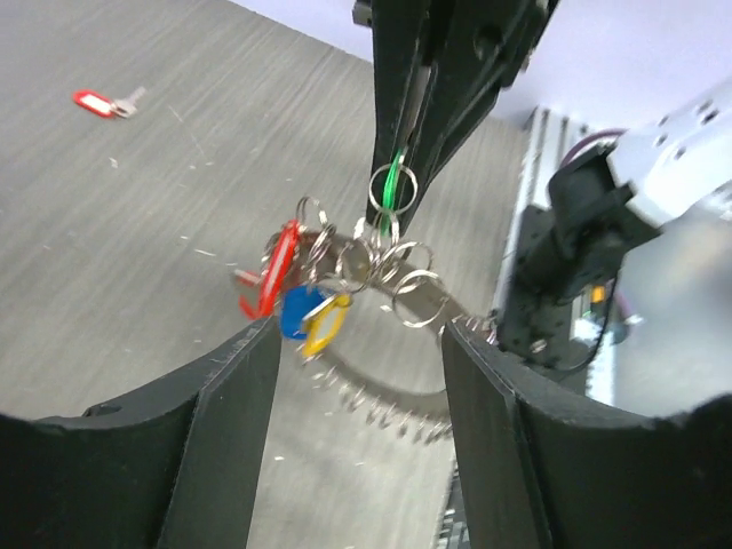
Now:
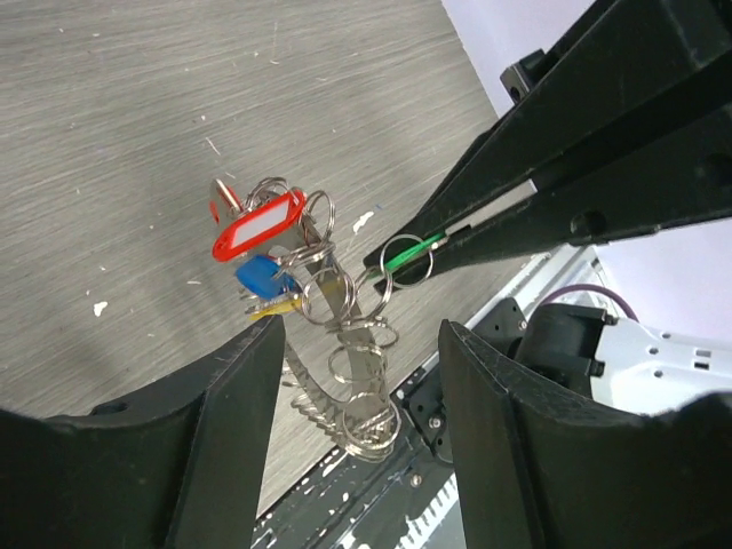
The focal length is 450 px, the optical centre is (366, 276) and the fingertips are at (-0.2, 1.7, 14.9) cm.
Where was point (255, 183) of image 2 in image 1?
[259, 256]
